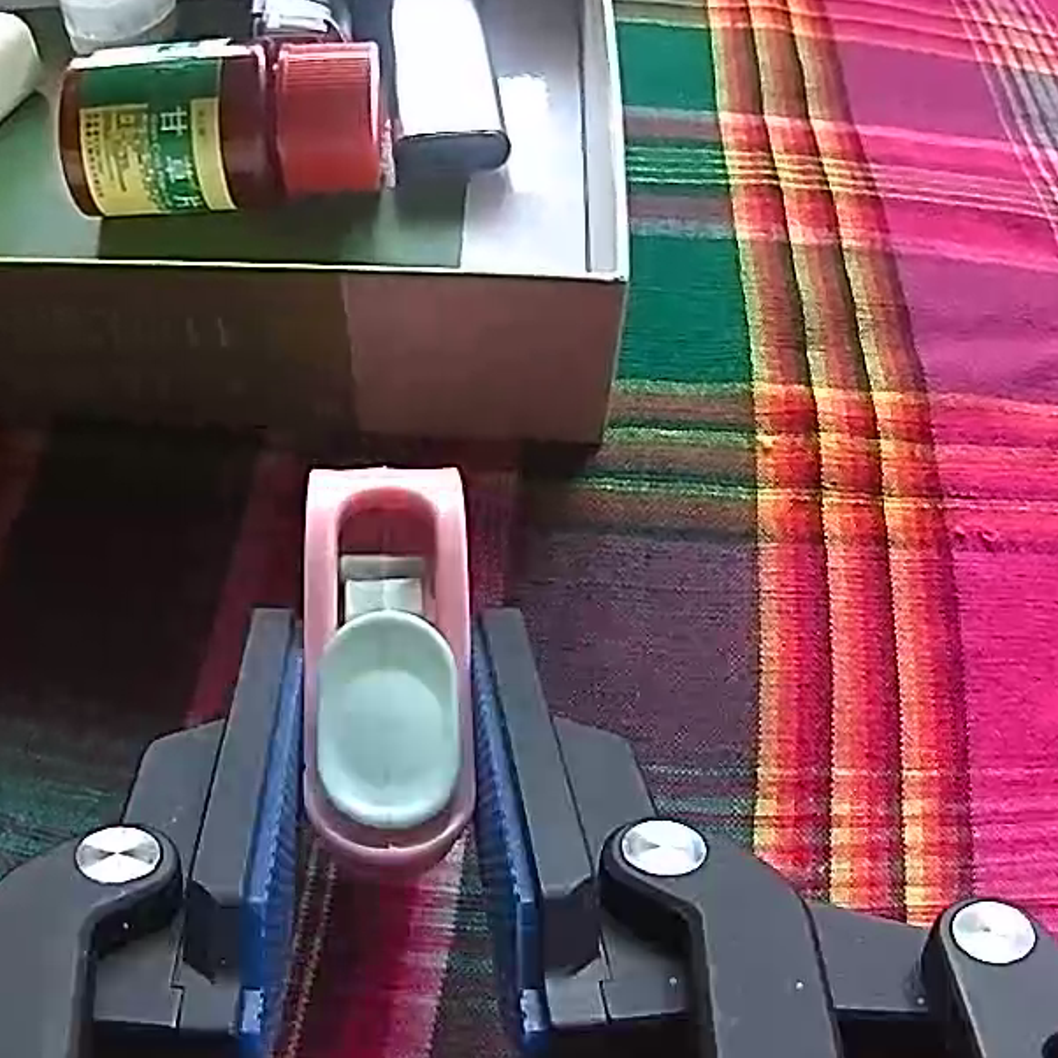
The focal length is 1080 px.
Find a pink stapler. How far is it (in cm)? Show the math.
Pixel: (384, 538)
Opposite edges: (304, 673), (468, 673)
Apparent span = 468 - 304 = 164 px
Real span: about 1.7 cm
Distance = focal length * real span / apparent span = 1080 * 1.7 / 164 = 11.2 cm
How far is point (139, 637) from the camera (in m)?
0.147
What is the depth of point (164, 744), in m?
0.093
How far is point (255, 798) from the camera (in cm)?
8.5
